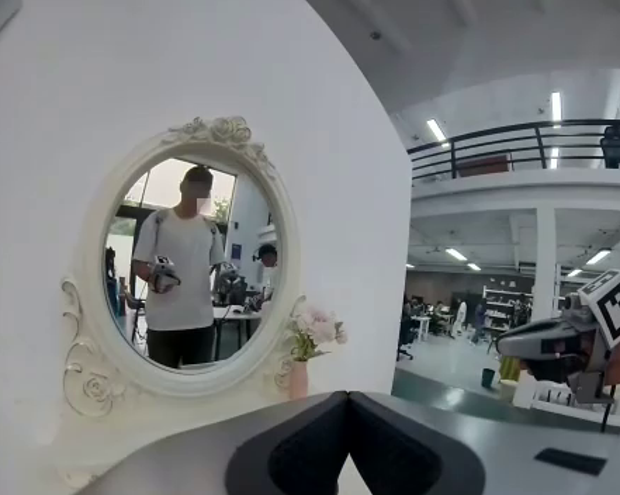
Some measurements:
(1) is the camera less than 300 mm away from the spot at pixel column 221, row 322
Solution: no
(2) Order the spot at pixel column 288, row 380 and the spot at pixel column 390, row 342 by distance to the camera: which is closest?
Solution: the spot at pixel column 288, row 380
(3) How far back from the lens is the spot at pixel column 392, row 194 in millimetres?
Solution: approximately 1137 mm
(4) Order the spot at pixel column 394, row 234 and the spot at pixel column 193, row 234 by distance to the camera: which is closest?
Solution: the spot at pixel column 193, row 234
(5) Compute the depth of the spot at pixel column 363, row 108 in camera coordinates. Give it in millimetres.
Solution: approximately 949 mm
